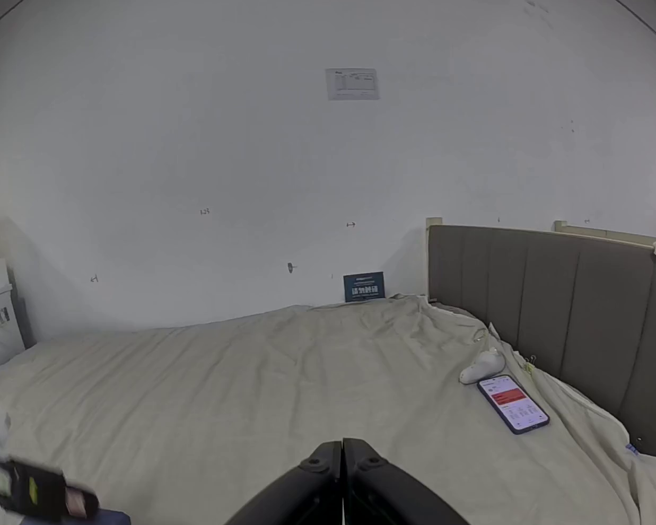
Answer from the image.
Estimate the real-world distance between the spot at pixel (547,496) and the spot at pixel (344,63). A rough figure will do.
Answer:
about 61 inches
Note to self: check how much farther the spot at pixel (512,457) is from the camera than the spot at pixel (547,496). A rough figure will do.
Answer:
about 3 inches
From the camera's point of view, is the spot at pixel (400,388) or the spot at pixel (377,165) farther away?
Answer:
the spot at pixel (377,165)
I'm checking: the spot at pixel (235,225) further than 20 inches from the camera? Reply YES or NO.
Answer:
YES
